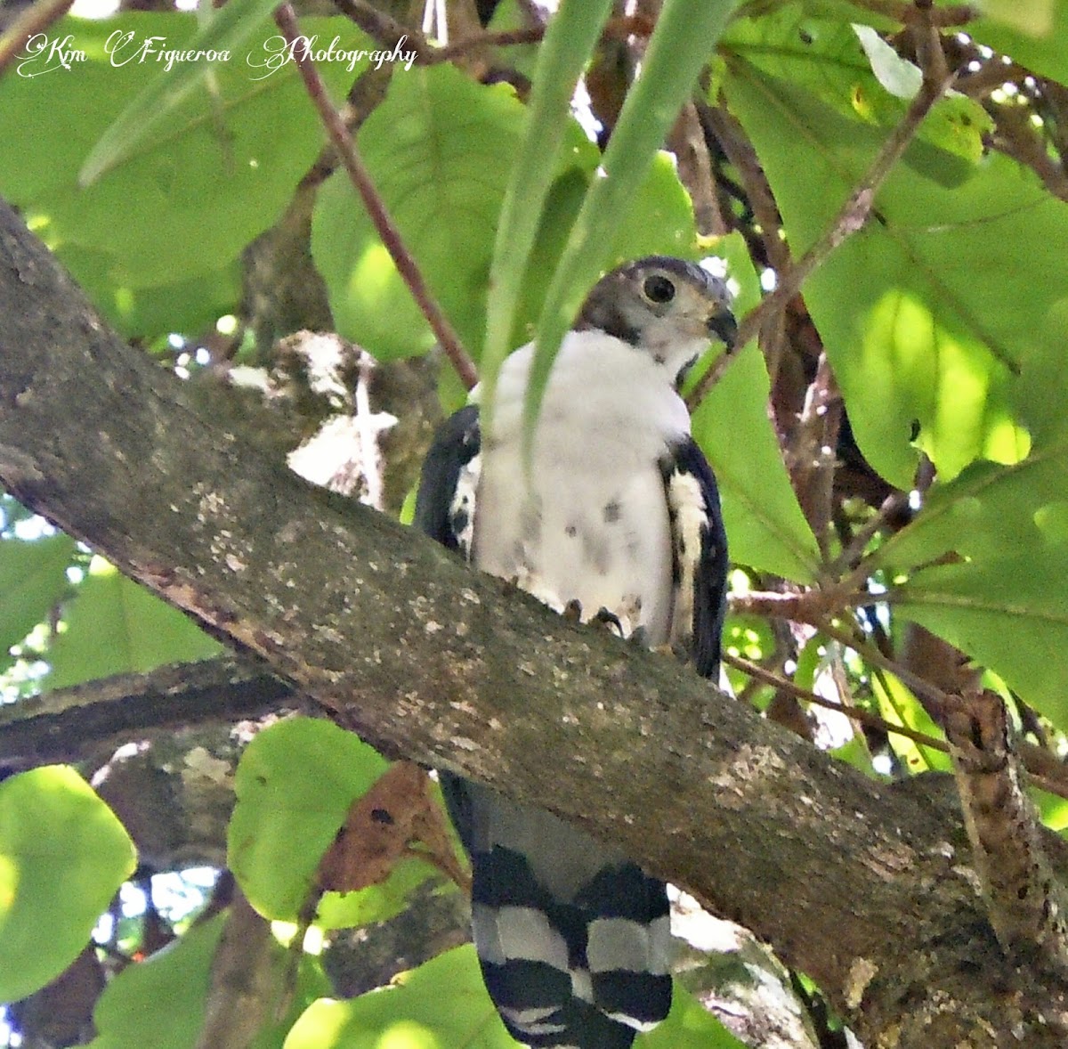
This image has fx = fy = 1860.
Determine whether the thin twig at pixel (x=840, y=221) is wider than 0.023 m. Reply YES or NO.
NO.
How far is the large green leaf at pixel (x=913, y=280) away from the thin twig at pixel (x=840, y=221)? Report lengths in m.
Approximately 0.076 m.
